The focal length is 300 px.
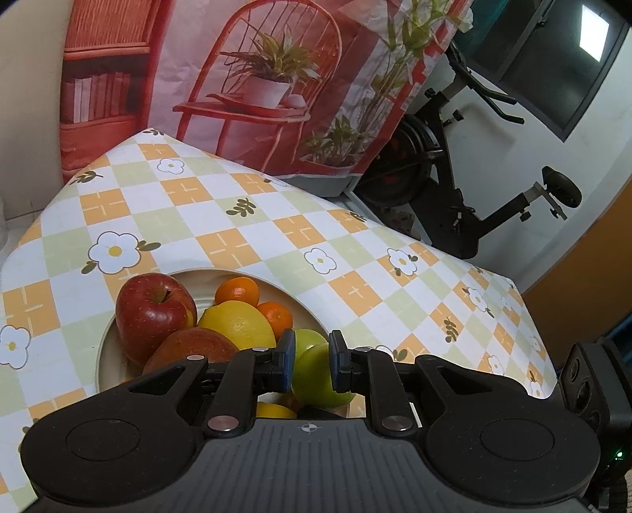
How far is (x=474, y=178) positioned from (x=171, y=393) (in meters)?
1.589

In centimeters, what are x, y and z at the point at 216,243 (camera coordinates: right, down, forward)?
(-10.1, -2.5, 30.8)

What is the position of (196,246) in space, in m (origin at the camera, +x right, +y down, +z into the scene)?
(-0.118, -0.022, 0.293)

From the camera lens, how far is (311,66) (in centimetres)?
69.3

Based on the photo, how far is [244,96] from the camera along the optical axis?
2.170 ft

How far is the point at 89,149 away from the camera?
47.9cm

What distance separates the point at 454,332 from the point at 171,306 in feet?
1.214

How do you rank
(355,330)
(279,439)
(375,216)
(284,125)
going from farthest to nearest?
(375,216), (284,125), (355,330), (279,439)

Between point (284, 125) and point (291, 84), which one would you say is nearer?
point (291, 84)

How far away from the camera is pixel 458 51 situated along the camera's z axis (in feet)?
3.115

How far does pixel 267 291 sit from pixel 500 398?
223 millimetres

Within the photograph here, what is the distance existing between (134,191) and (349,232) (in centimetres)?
30.3

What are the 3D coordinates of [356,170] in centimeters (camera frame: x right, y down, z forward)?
(20.9, -44.1, 128.3)

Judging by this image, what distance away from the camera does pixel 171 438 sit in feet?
0.167

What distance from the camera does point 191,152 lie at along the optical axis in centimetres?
41.1

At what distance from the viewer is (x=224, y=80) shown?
589mm

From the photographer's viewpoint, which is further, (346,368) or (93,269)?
(93,269)

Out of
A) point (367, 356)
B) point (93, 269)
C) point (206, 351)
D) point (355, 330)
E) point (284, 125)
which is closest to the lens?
point (367, 356)

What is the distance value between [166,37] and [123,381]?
615mm

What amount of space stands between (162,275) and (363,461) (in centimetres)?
18.4

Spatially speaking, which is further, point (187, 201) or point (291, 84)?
point (291, 84)

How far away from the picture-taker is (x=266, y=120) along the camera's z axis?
77.0 centimetres

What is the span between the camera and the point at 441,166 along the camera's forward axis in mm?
1178
